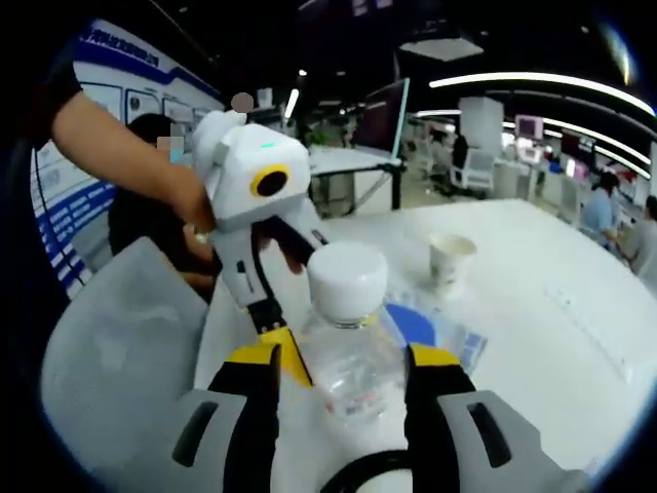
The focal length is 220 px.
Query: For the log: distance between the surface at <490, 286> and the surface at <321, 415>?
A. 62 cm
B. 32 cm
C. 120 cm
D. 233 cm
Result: B
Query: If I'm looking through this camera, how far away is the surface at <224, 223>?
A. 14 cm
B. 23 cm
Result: A
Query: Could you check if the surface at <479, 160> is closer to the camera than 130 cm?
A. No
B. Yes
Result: A
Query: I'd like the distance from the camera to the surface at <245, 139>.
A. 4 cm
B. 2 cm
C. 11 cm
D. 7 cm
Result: C
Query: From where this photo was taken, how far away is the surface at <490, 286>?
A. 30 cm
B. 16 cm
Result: A
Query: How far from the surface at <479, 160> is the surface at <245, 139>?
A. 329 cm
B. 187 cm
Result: A
